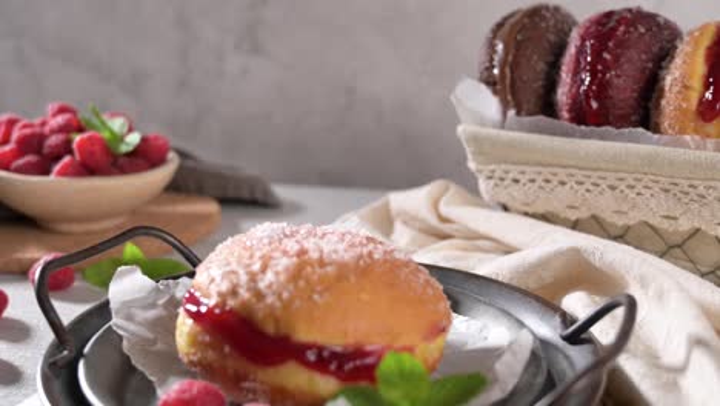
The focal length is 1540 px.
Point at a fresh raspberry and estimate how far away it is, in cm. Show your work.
Location: (56, 276)
Edges: (31, 266), (74, 282)
Apparent span = √((74 - 31)² + (282 - 266)²) = 46 px
Real span ≈ 2.4 cm
Depth = focal length × real span / apparent span = 1540 × 2.4 / 46 = 80.3 cm
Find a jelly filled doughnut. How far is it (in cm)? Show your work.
Location: (614, 68)
Edges: (573, 122), (654, 14)
Apparent span = √((654 - 573)² + (122 - 14)²) = 135 px
Real span ≈ 7.1 cm
Depth = focal length × real span / apparent span = 1540 × 7.1 / 135 = 81.0 cm
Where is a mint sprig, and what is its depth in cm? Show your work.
Location: (136, 259)
Edges: (83, 271), (186, 265)
Apparent span = √((186 - 83)² + (271 - 265)²) = 103 px
Real span ≈ 5.2 cm
Depth = focal length × real span / apparent span = 1540 × 5.2 / 103 = 77.7 cm
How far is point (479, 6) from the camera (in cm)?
105.3
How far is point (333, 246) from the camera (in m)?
0.645
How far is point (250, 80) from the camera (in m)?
1.153
